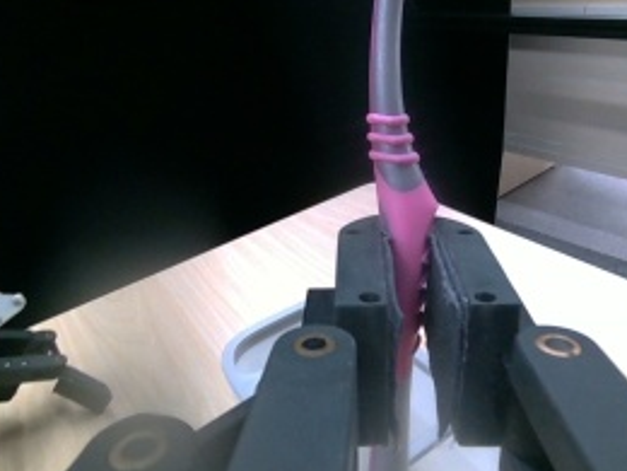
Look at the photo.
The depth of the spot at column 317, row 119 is 133.3 cm.
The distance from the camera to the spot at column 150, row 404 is 40.8 cm.
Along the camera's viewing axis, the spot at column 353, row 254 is 9.1 cm out.
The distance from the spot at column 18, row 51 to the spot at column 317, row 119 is 64.4 cm.
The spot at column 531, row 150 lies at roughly 165.0 cm from the camera.
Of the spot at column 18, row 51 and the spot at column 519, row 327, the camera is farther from the spot at column 18, row 51.
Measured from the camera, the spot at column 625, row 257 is 154.1 cm away.
